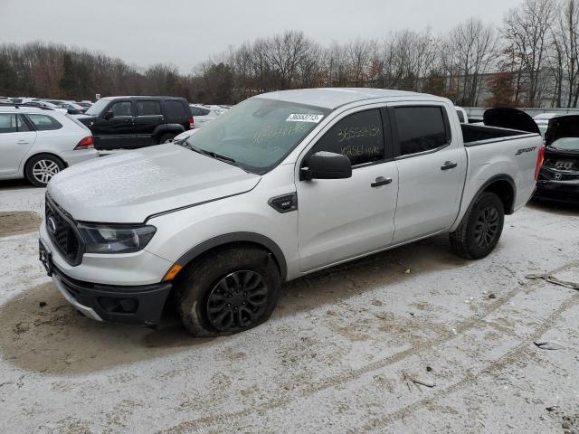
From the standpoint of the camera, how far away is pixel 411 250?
5.23 m

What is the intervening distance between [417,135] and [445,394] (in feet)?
7.64

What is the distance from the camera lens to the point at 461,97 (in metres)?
57.5

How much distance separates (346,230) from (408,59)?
60853mm

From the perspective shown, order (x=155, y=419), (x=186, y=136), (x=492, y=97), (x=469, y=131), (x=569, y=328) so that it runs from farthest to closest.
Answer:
1. (x=492, y=97)
2. (x=469, y=131)
3. (x=186, y=136)
4. (x=569, y=328)
5. (x=155, y=419)

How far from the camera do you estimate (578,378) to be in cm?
289

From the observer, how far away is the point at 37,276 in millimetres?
4176

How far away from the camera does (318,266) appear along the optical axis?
3576 millimetres

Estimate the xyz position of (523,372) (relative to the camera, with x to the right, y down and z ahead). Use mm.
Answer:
(1588, 1054, 2945)

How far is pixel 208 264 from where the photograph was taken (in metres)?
2.92

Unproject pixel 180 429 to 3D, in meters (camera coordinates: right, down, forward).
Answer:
(-0.60, 1.17, 2.38)

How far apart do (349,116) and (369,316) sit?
66.1 inches

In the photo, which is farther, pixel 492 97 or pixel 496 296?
pixel 492 97

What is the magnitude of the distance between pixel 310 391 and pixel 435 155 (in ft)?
8.31

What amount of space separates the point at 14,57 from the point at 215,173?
89.0 m

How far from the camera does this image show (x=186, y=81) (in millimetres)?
71188

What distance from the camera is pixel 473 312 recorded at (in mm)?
3764

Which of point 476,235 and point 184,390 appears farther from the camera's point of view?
point 476,235

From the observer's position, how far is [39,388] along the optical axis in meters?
2.65

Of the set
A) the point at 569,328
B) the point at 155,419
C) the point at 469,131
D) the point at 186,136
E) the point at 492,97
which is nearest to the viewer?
the point at 155,419

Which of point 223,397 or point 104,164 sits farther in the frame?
point 104,164

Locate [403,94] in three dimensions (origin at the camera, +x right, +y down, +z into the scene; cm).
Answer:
(109, -118, 416)

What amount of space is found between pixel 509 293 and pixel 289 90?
9.60 ft
